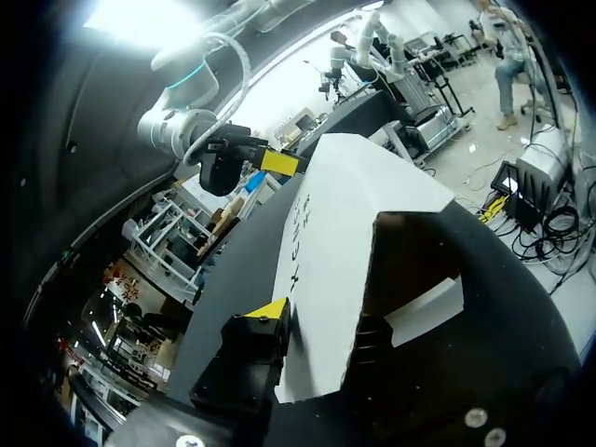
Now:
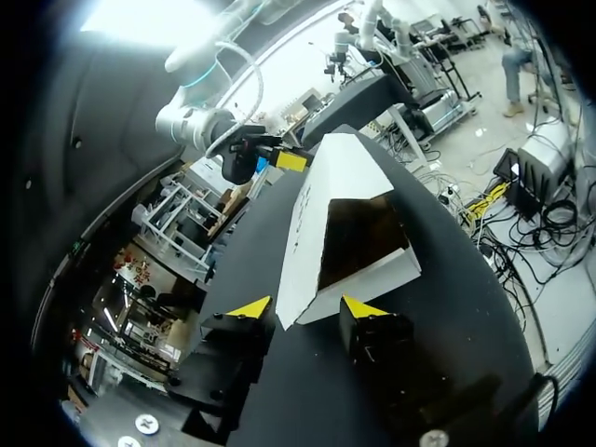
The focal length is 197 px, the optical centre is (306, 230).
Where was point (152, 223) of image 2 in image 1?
[142, 239]
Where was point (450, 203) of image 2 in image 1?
hidden
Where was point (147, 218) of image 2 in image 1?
[137, 233]
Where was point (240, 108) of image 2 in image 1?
hidden
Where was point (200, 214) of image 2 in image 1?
[191, 233]
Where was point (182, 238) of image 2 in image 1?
[172, 257]
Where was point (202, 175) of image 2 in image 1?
[194, 193]
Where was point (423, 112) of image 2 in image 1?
[418, 129]
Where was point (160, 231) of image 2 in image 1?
[150, 248]
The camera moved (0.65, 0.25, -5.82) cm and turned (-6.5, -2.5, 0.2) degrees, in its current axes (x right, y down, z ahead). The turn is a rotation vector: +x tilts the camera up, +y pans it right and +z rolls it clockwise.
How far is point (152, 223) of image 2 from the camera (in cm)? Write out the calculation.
In image 1: (142, 239)
Lens distortion: too large to triangulate
Depth ≈ 239.3 cm
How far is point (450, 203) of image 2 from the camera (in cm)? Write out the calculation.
In image 1: hidden, so can't triangulate
Depth ≈ 90.3 cm
